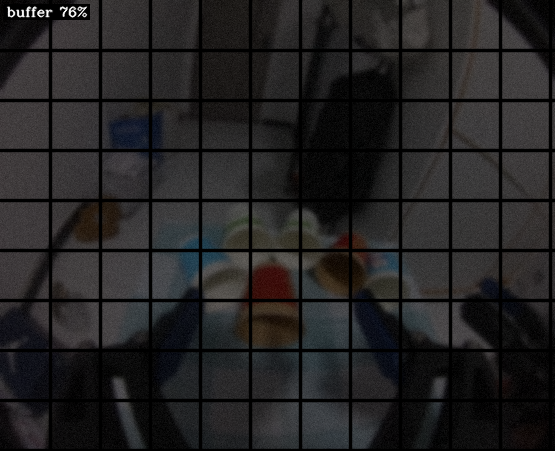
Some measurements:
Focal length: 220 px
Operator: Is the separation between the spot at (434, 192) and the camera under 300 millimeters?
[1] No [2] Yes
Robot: [1]
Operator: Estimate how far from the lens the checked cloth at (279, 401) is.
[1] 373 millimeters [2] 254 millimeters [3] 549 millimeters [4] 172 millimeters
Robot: [4]
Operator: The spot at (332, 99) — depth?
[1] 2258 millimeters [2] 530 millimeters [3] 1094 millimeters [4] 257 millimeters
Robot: [2]
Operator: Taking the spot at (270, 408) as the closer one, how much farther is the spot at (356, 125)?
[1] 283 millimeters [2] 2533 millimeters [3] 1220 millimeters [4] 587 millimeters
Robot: [1]
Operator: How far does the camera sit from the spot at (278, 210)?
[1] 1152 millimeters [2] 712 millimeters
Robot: [1]
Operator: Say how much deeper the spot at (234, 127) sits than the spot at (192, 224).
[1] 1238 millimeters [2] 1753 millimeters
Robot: [2]
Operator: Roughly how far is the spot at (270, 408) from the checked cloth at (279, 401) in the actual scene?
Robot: 12 millimeters
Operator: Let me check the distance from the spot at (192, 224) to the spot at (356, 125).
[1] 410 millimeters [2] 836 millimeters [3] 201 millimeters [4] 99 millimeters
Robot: [1]
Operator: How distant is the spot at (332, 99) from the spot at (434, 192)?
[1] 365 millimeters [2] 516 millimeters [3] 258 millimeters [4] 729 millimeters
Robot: [1]
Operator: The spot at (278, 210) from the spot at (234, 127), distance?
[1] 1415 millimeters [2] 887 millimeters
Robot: [1]
